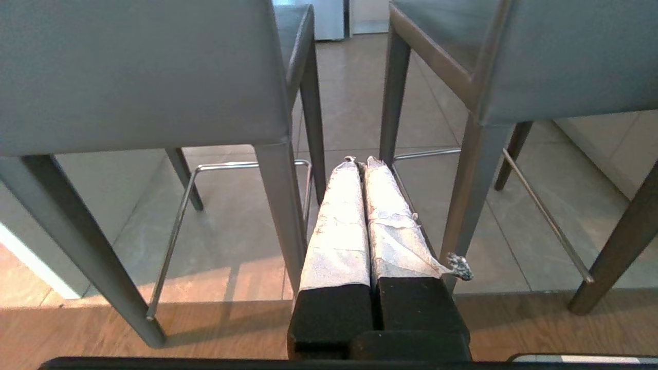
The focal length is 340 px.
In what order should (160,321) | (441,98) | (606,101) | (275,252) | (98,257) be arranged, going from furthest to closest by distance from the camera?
(441,98)
(275,252)
(160,321)
(98,257)
(606,101)

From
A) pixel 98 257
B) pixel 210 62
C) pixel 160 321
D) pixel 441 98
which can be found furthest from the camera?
pixel 441 98

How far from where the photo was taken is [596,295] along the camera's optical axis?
70.3 cm

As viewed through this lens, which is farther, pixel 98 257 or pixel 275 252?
pixel 275 252

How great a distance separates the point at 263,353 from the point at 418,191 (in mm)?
661

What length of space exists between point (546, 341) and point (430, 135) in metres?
0.80

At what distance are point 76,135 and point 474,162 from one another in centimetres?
48.1

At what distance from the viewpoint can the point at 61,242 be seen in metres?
0.49

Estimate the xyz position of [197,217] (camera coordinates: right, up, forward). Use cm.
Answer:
(-42.0, -8.9, 104.2)

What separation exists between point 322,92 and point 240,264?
100.5cm

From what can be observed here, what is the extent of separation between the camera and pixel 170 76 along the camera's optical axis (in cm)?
32.2

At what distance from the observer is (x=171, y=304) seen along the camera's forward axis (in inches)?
32.53

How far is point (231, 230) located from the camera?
39.34 inches

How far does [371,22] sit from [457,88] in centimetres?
185.7

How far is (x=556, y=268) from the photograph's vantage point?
844 millimetres

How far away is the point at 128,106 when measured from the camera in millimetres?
344

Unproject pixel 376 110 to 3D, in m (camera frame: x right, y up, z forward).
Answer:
(0.204, 0.348, 1.470)

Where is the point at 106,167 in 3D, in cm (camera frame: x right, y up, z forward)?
(-64.9, 6.2, 95.3)

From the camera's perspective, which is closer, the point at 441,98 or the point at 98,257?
the point at 98,257

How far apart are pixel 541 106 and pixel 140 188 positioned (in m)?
1.15

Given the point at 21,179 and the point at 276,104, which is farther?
the point at 21,179

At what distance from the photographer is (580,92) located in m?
0.37

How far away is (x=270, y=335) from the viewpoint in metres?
0.76
